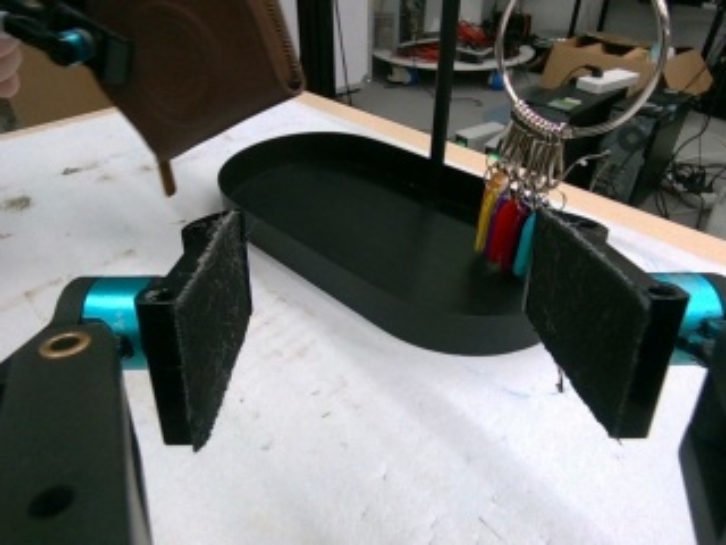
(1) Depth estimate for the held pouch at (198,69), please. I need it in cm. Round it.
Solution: 25
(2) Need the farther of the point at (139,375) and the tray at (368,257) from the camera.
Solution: tray at (368,257)
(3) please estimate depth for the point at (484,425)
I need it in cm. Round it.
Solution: 24
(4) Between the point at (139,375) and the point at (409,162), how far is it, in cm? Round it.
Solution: 27
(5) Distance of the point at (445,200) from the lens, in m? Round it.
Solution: 0.40
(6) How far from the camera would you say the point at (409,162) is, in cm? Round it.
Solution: 42
